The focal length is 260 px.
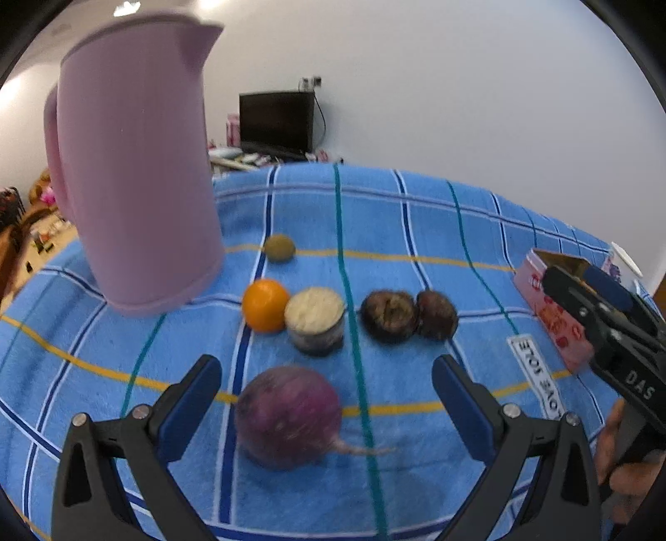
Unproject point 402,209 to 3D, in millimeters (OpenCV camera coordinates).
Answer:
(89, -88, 278)

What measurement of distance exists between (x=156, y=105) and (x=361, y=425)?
0.23m

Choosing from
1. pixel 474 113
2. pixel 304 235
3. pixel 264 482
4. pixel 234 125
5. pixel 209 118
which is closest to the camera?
pixel 264 482

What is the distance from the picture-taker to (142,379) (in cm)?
12.7

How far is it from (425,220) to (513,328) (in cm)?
15.8

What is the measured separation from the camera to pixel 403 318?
168 millimetres

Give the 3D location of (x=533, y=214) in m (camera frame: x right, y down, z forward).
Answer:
(0.344, -0.117, 0.307)

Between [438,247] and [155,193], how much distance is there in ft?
0.91

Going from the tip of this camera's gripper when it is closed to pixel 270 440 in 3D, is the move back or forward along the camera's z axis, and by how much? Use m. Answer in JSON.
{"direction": "back", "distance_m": 0.044}

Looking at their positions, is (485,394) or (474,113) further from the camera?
(474,113)

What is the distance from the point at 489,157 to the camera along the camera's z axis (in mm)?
967

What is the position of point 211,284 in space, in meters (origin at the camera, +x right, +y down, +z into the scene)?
(-0.100, -0.001, 0.207)

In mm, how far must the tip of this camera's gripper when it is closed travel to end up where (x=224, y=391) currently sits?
65

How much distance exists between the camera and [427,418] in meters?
0.13

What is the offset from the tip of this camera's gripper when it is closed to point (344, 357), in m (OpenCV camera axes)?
(0.012, 0.013, 0.031)

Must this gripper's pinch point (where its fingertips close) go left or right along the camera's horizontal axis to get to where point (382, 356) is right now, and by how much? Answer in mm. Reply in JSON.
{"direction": "right", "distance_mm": 38}

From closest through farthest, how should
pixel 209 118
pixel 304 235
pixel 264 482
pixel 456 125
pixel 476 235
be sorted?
1. pixel 264 482
2. pixel 304 235
3. pixel 476 235
4. pixel 456 125
5. pixel 209 118

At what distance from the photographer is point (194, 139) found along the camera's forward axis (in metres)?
0.14

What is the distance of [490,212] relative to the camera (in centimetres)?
29.3

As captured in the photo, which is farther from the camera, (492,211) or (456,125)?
(456,125)

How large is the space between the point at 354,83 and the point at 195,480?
1730mm

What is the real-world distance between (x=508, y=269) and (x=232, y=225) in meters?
0.34

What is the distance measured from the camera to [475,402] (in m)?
0.07

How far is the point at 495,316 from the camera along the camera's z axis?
201 mm

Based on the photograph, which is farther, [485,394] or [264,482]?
[264,482]

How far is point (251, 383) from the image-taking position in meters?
0.10

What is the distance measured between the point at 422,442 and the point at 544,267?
229 mm
